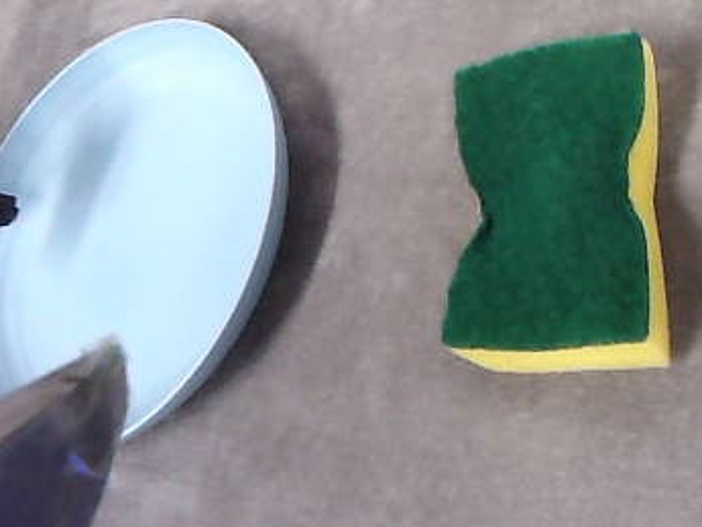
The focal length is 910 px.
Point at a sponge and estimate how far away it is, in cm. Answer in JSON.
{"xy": [556, 285], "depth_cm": 26.4}
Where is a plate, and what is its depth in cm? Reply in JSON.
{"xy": [145, 163], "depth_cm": 42.2}
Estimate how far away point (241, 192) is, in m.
0.38
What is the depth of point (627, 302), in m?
0.25
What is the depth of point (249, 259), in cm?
36.8
